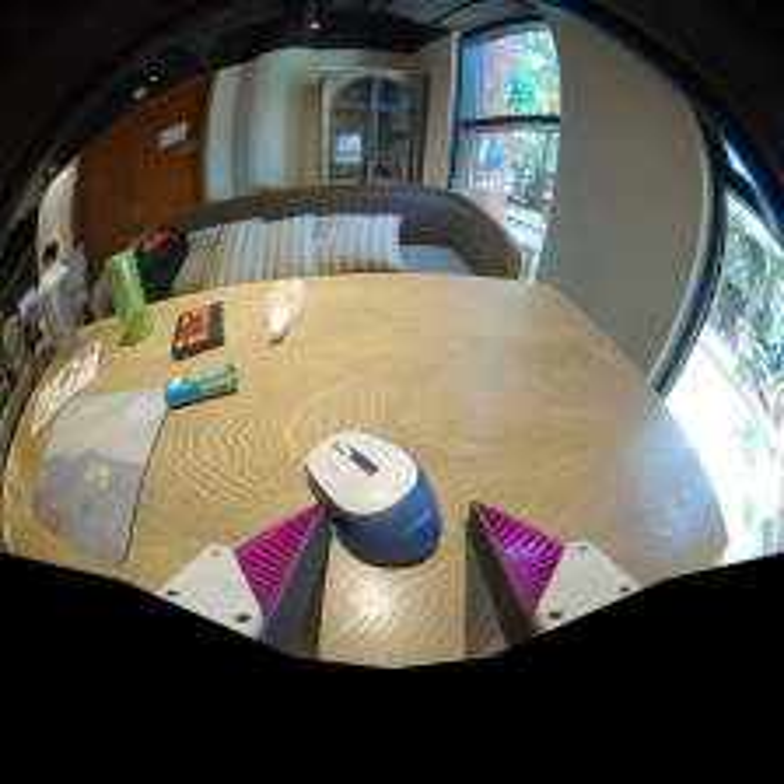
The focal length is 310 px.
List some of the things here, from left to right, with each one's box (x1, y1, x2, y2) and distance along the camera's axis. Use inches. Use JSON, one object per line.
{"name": "grey sofa", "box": [91, 186, 522, 318], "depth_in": 49.6}
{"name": "black backpack", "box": [136, 228, 189, 304], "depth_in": 39.7}
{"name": "black and orange box", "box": [172, 301, 224, 360], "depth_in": 13.6}
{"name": "striped pillow", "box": [172, 224, 224, 298], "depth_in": 43.3}
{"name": "striped pillow", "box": [206, 214, 318, 287], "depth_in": 40.3}
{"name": "white plastic bottle", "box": [262, 280, 308, 343], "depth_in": 15.4}
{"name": "white and blue computer mouse", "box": [304, 430, 441, 567], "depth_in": 6.7}
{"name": "striped pillow", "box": [315, 214, 406, 276], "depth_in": 41.6}

